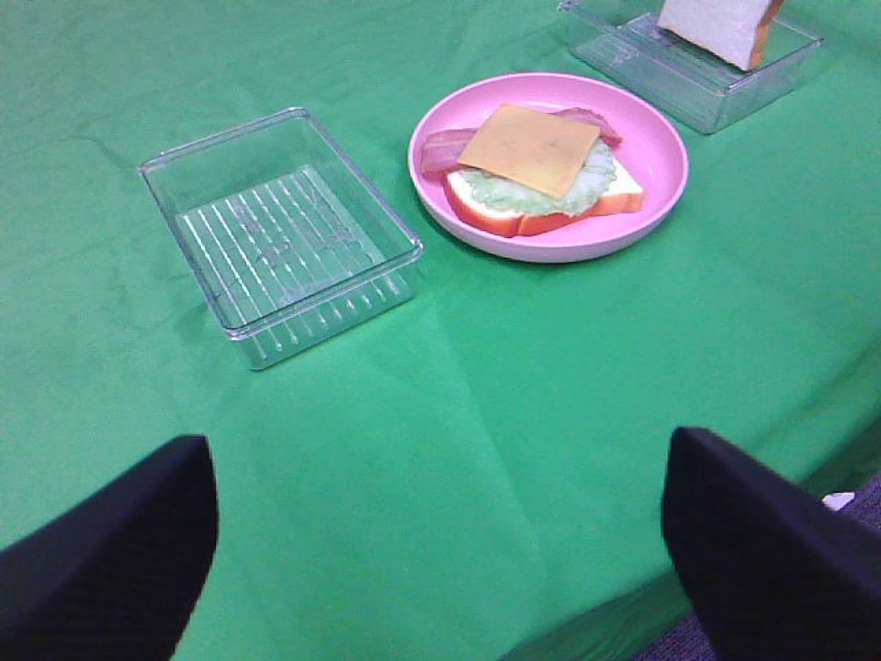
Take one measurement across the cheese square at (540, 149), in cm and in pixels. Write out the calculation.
Real span ≈ 8.5 cm
Edges: (481, 128), (582, 164)
Span in pixels = sqrt((582 - 481)^2 + (164 - 128)^2) = 107 px
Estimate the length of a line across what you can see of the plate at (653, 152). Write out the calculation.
Real span ≈ 20.7 cm
Edges: (409, 167), (687, 167)
Span in pixels = 687 - 409 = 278 px
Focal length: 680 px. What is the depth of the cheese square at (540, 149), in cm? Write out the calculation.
Distance from the camera = focal length * real span / span in pixels = 680 * 8.5 / 107 = 54.0 cm
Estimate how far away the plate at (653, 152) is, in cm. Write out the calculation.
Distance from the camera = focal length * real span / span in pixels = 680 * 20.7 / 278 = 50.6 cm
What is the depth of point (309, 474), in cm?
38.6
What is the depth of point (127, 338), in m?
0.45
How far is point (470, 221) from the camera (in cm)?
50.0
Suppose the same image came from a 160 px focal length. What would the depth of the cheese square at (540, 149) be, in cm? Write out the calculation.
Distance from the camera = focal length * real span / span in pixels = 160 * 8.5 / 107 = 12.7 cm
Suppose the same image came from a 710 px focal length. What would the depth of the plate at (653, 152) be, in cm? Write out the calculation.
Distance from the camera = focal length * real span / span in pixels = 710 * 20.7 / 278 = 52.9 cm
